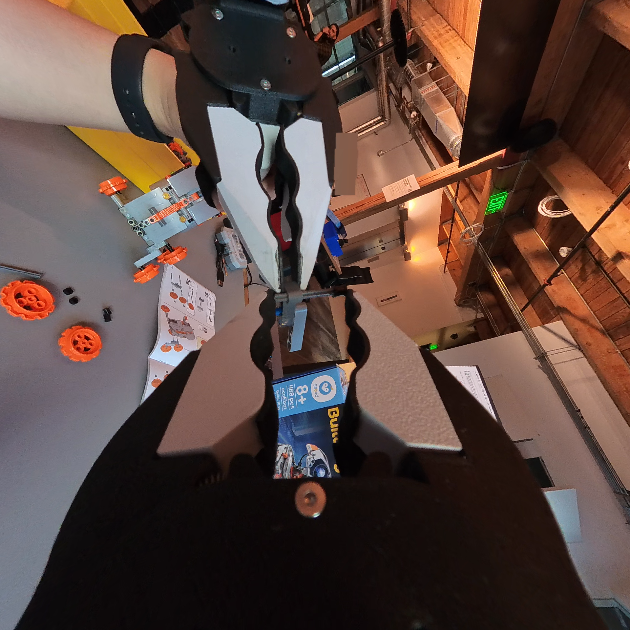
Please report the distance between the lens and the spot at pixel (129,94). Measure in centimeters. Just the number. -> 18.7
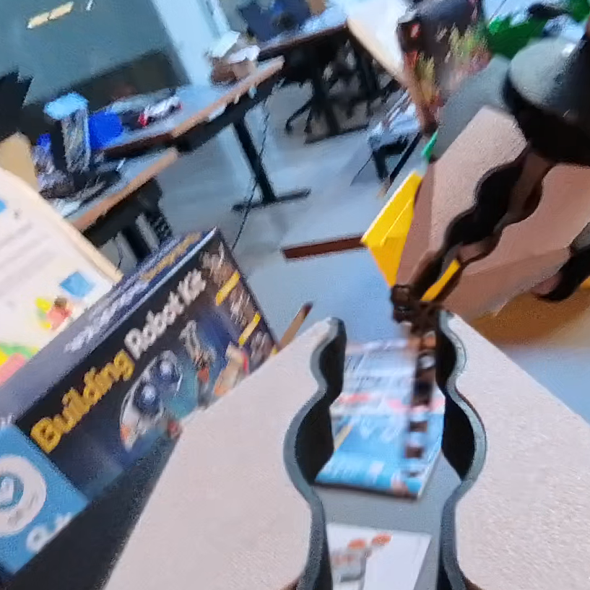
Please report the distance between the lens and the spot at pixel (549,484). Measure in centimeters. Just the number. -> 7.7
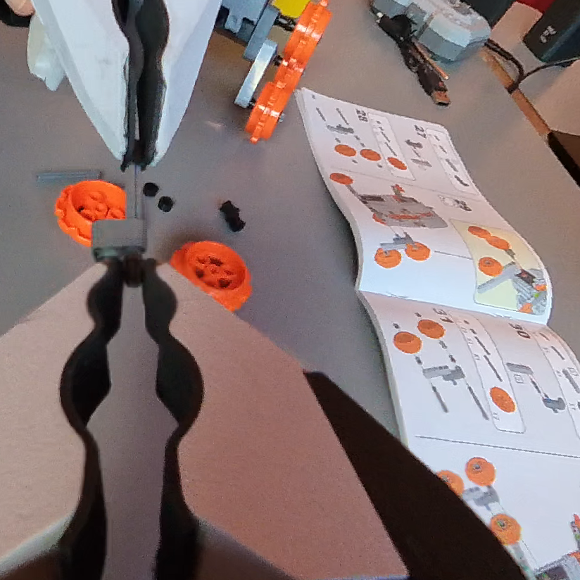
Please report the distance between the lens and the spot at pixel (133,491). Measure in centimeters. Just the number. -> 19.3
